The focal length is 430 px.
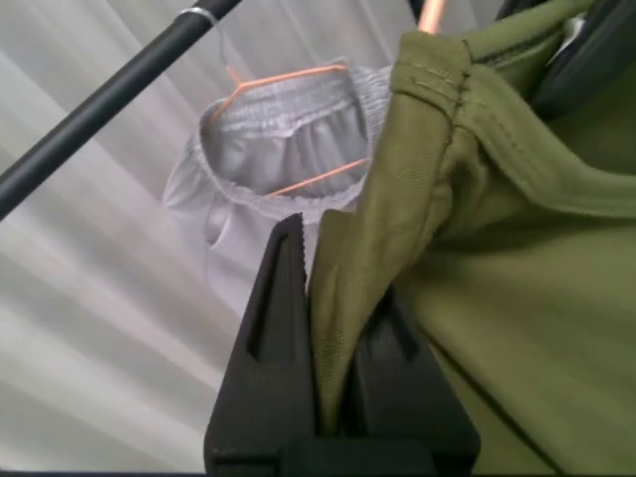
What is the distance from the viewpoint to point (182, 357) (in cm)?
118.8

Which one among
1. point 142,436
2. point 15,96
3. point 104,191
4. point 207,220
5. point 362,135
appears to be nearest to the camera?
point 362,135

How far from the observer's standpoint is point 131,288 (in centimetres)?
104.1

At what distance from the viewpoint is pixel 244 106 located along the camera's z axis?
1.525ft

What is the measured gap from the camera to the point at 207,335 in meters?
1.215

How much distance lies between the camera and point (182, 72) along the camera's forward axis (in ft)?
3.138

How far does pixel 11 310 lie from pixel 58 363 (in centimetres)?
18.1

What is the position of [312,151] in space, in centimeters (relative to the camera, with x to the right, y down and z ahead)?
(-0.7, -10.0, 49.6)

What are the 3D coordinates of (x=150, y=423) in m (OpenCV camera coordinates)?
(-0.479, 0.532, 1.179)

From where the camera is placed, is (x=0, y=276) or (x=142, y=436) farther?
(x=142, y=436)

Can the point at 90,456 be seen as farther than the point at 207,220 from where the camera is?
Yes

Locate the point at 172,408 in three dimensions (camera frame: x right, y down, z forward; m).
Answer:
(-0.422, 0.499, 1.208)

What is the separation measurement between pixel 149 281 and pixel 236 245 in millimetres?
598

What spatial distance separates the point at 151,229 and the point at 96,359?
36.2 cm

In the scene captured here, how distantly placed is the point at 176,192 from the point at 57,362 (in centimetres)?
71.1

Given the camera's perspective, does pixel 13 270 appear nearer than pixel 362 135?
No

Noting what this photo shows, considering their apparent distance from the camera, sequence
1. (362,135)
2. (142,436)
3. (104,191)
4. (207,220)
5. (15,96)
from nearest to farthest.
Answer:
(362,135), (207,220), (15,96), (104,191), (142,436)

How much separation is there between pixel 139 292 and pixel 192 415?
454 mm

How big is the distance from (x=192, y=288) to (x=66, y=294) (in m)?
0.317

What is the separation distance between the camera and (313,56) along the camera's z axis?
1167mm

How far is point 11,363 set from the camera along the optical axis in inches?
35.77

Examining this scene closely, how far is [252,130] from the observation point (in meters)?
0.482

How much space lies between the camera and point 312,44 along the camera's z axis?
45.49 inches
